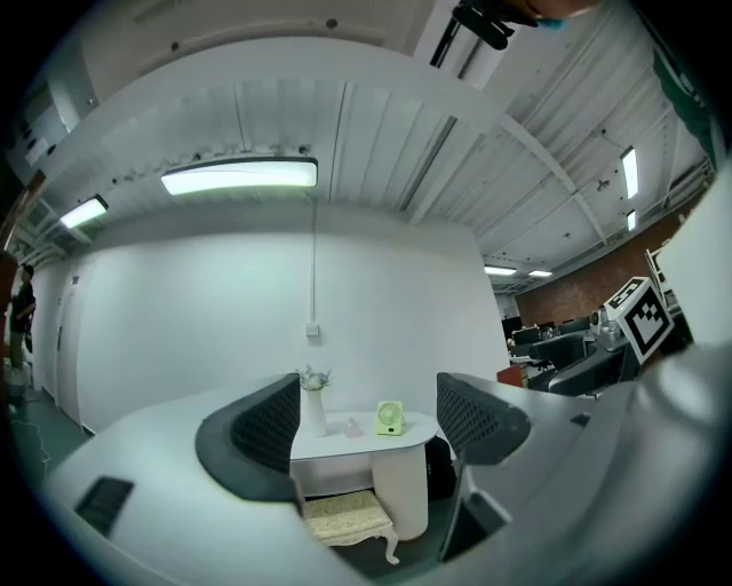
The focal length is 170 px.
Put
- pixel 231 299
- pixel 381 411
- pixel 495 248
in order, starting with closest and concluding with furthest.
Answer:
pixel 381 411, pixel 231 299, pixel 495 248

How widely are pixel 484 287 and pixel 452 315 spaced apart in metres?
0.68

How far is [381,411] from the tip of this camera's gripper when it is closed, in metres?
0.86

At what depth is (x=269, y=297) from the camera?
1.18 m

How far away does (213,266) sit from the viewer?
1.13m

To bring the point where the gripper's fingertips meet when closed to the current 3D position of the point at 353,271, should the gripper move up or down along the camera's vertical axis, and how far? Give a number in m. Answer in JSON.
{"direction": "up", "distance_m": 0.204}

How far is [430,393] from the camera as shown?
1236mm

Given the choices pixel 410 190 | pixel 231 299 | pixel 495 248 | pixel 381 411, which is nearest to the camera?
pixel 381 411

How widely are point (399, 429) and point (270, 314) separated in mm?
1095

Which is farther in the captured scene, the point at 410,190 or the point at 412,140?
the point at 410,190

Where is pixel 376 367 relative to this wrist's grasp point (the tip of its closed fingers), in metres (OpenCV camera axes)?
(0.031, 0.527, 1.099)

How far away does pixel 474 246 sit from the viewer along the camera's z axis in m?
2.06

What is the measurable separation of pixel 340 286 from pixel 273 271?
0.55m

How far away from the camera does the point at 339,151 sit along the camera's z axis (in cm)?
115.1

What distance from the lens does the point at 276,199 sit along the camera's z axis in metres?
1.50

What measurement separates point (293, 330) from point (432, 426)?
3.424ft

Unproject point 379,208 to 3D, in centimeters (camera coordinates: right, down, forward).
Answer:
(8.3, -89.7, 180.7)

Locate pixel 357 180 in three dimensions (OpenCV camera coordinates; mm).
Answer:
(-134, -1032, 1464)

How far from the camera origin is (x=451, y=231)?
6.619 feet

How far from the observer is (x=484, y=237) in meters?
2.53

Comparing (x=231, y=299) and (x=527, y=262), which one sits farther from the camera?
(x=527, y=262)

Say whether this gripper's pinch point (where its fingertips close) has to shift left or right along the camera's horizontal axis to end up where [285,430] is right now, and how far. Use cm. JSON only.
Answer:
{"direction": "left", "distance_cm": 5.2}

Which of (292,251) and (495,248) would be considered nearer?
(292,251)

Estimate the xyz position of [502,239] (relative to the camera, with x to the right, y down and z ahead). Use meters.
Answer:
(2.389, -0.911, 2.644)

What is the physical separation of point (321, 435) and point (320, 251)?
4.269 ft

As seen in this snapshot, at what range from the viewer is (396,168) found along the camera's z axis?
1372mm

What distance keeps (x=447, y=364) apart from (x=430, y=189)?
157.4 centimetres
